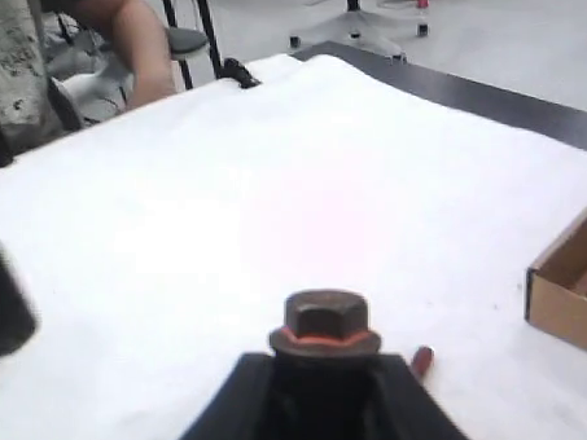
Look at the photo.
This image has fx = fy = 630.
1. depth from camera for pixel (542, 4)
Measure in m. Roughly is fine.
~2.76 meters
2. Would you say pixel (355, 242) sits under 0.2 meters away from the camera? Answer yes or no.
No
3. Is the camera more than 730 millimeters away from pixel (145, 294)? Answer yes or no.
No
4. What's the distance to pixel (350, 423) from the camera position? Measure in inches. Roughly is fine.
~4 inches
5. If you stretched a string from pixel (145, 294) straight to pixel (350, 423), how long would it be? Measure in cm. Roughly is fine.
~34 centimeters
